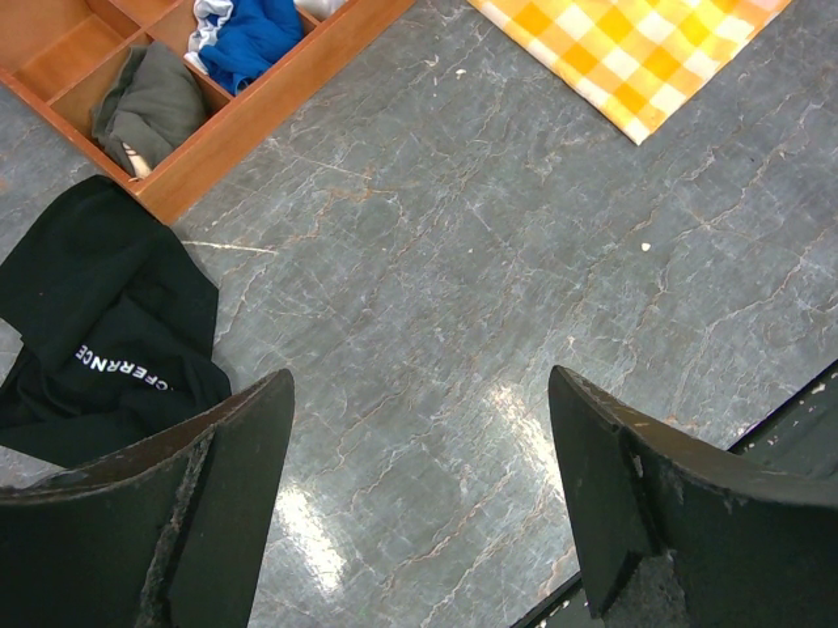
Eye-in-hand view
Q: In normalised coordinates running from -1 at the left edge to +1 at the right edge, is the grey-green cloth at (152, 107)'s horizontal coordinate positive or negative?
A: negative
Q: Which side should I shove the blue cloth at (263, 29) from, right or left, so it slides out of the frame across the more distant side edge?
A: left
